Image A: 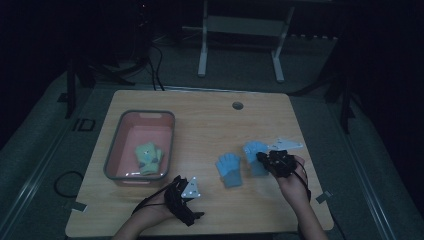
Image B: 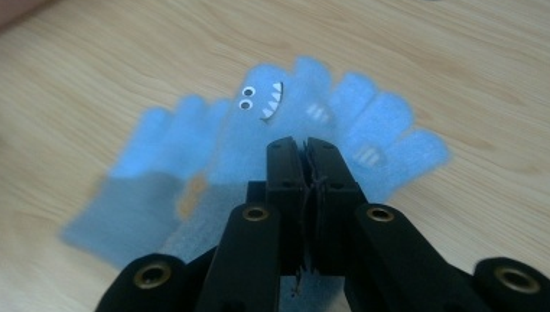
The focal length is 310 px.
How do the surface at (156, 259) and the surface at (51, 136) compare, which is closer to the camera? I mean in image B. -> It's the surface at (156, 259).
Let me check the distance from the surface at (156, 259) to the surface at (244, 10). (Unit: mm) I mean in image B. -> Approximately 280 mm.
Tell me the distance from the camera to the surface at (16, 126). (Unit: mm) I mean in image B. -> About 217 mm.
